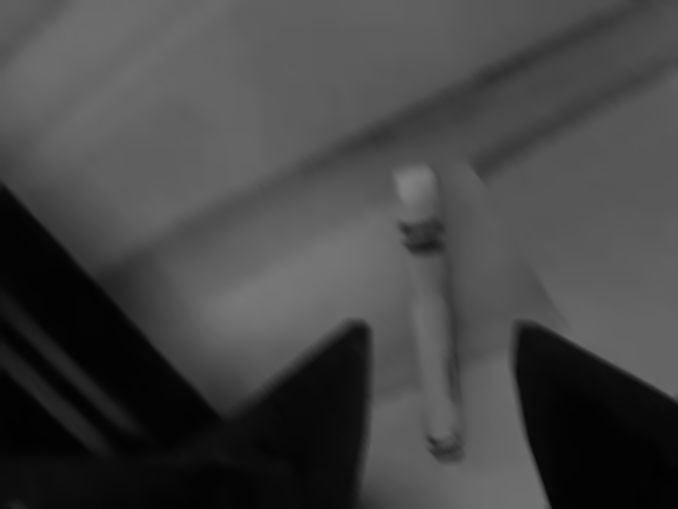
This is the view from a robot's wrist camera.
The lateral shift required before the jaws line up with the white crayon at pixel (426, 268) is 0.3 centimeters left.
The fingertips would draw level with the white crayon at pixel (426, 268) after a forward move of 2.0 centimeters.
